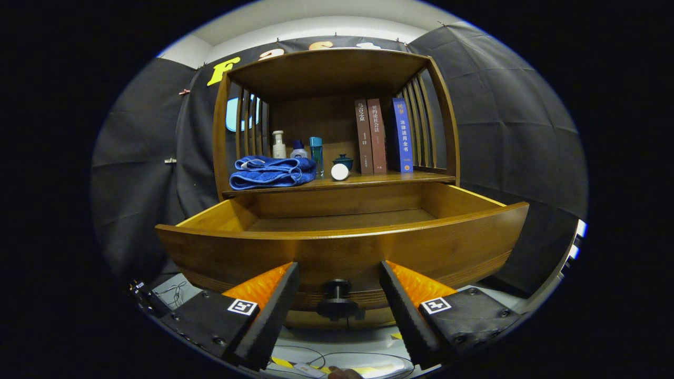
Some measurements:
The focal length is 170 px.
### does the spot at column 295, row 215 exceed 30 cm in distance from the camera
yes

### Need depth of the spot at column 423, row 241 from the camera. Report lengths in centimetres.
approximately 12.9 cm

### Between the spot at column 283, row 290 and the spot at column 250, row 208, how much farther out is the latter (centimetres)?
approximately 32.5 cm

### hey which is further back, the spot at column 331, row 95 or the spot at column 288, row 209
the spot at column 331, row 95

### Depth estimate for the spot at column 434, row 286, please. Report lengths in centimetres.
approximately 8.3 cm

